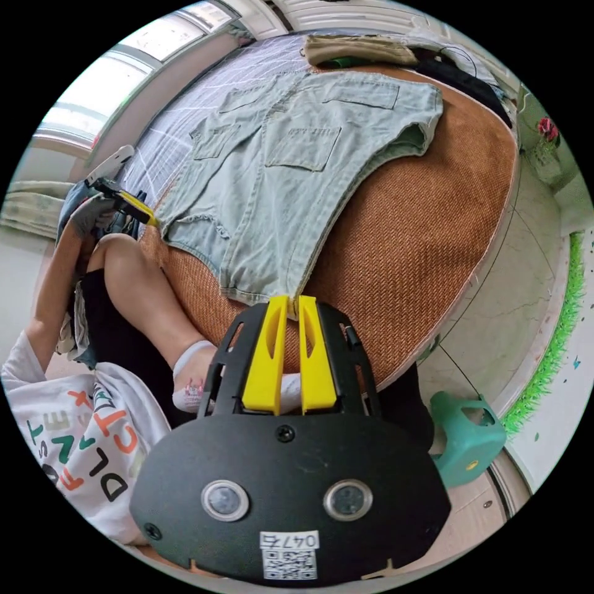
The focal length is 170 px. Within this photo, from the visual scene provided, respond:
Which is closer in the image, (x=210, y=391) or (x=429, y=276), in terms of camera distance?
(x=210, y=391)

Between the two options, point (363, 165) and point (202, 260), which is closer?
point (363, 165)

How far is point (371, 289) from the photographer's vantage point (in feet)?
0.551

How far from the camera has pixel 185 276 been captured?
26.3 centimetres

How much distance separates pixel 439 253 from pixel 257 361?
20.6 cm

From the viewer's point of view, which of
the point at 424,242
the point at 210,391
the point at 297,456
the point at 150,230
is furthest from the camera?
the point at 150,230

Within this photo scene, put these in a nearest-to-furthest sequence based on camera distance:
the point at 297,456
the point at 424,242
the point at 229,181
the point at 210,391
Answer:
the point at 297,456, the point at 210,391, the point at 424,242, the point at 229,181

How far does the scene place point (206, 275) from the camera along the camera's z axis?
0.244 m

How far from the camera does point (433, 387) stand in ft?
1.617

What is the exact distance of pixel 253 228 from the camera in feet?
0.678

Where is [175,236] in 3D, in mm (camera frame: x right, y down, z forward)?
(-248, -132, 282)

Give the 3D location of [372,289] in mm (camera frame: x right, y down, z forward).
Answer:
(75, -12, 168)

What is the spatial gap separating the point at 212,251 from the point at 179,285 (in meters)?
0.096

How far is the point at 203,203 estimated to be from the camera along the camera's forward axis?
0.263 meters

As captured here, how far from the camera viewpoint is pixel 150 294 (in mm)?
231

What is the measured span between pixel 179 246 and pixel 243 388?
32.0 cm

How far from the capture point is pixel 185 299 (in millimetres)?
258

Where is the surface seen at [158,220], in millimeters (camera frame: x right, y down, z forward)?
(-336, -194, 306)

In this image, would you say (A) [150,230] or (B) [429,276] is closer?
(B) [429,276]

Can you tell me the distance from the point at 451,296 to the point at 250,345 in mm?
206

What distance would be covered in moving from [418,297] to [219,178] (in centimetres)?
36.5

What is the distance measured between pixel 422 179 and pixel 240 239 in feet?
0.835

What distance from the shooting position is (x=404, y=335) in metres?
0.160
